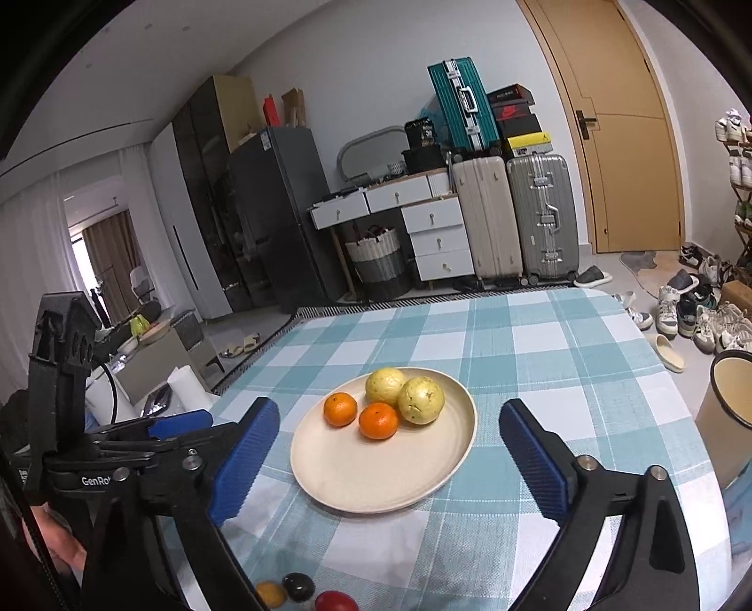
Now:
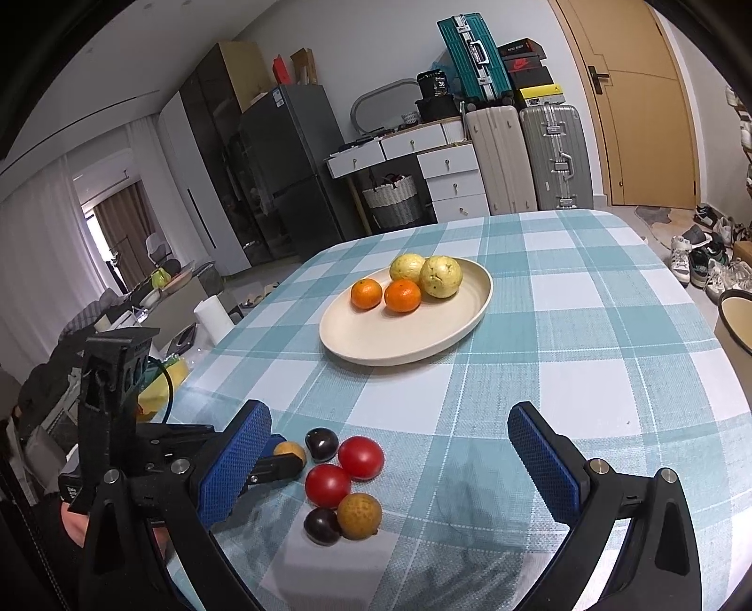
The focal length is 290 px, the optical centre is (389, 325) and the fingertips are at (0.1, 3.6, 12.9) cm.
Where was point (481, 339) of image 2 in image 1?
[460, 480]
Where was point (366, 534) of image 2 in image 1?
out of view
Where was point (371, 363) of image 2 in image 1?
[342, 507]
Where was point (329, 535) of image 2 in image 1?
out of view
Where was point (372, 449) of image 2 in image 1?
[346, 603]
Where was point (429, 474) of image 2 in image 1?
out of view
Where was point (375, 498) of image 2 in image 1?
out of view
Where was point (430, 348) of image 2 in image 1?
[404, 496]
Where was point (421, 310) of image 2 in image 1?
[398, 437]
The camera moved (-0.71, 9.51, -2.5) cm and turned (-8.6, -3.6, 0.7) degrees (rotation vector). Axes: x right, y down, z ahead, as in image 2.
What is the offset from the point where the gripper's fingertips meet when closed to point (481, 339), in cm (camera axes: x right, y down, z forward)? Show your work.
Same point in image 1: (460, 480)
Lens distortion: too large to triangulate
Depth ≈ 27.6 cm
Right of the camera ≈ 9.1 cm
Down from the camera ≈ 1.4 cm
Offset = (right, down, depth) − fingertips = (9.1, 1.4, 27.6) − (0.1, 3.6, 12.9) = (9.0, -2.2, 14.7) cm
Between the fingers? no
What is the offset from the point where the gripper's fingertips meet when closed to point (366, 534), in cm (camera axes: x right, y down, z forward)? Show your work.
Same point in image 1: out of view, so can't triangulate
Depth ≈ 14.1 cm
Right of the camera ≈ -1.4 cm
Down from the camera ≈ 12.7 cm
Offset = (right, down, depth) − fingertips = (-1.4, 12.7, 14.1) − (0.1, 3.6, 12.9) = (-1.5, 9.1, 1.2) cm
Between the fingers? no
